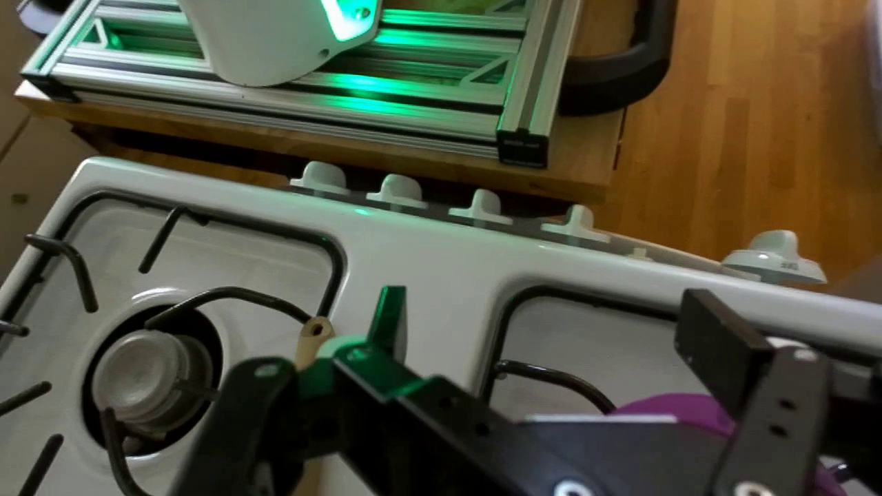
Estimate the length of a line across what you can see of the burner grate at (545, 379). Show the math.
True size: about 5.9 cm
Edge pixels: (495, 363), (612, 401)
Size in the image = sqrt((612 - 495)^2 + (401 - 363)^2) = 123 px
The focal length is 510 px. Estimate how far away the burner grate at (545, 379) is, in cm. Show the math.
Depth = focal length * true size / size in the image = 510 * 5.9 / 123 = 24.5 cm
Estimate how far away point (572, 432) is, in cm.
9.2
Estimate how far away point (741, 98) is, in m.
1.408
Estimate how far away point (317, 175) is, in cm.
40.8
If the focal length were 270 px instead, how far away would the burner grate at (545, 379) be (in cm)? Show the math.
Depth = focal length * true size / size in the image = 270 * 5.9 / 123 = 13.0 cm
